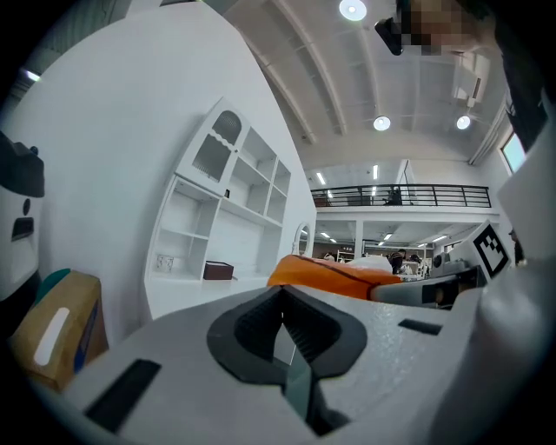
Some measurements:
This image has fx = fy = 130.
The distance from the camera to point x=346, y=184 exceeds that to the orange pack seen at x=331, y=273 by 476 centimetres.
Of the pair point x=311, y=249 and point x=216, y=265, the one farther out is point x=311, y=249.
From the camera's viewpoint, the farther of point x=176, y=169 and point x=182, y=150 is point x=182, y=150.
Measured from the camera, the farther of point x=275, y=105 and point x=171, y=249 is point x=275, y=105.
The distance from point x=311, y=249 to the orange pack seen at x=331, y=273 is 253 centimetres.
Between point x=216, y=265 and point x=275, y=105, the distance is 216 centimetres.
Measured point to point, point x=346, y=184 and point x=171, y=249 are 568 centimetres apart.
